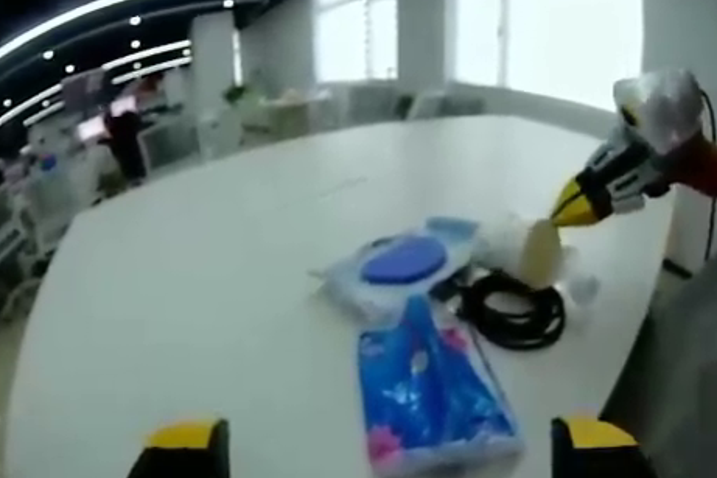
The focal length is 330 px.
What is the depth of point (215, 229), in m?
0.50
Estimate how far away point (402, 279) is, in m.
0.35
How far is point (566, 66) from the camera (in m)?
1.78
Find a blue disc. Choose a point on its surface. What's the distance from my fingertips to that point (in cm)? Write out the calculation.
Where the fingertips would meet: pixel (381, 410), depth: about 12.4 cm
Blue disc: pixel (411, 259), depth: about 38.7 cm
Ahead = object depth - fingertip depth = 38.7 - 12.4 = 26.3 cm
Right of the fingertips: about 3.0 cm
Down from the fingertips: about -7.9 cm
Straight-line distance = sqrt(ahead^2 + right^2 + down^2) = sqrt(26.3^2 + 3.0^2 + (-7.9)^2) = 27.6 cm
